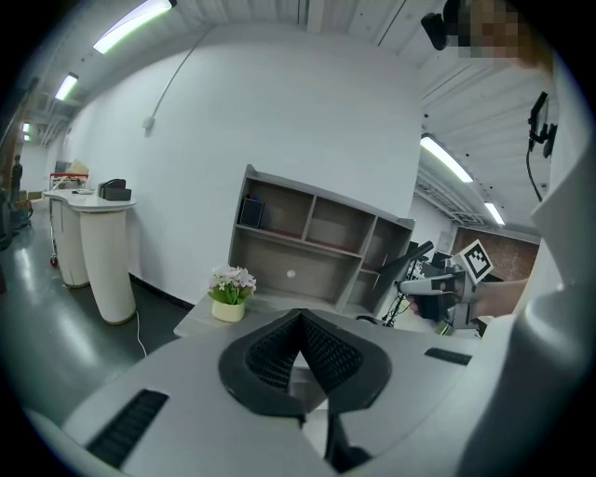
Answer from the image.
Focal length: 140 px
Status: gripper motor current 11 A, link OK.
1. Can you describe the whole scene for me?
This is a wide fisheye view of an indoor workspace with white walls, a shiny floor and bright strip lights on the ceiling. A grey shelf unit stands against the wall with a potted plant beside it, and a white counter is off to the left. Dark gripper jaws fill the lower middle, and a hand-held device with a square marker is at the right.
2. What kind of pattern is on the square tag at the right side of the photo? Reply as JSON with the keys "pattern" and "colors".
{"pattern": "blocky square fiducial marker", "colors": ["black", "white"]}
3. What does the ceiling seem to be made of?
The ceiling seems to be made of ribbed metal panels.
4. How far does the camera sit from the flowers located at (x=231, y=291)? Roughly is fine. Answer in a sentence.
It's roughly 47 cm from the lens.
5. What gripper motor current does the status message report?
The status message reports a gripper motor current of 11 A.
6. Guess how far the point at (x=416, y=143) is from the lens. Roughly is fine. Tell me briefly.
69 cm from the camera.
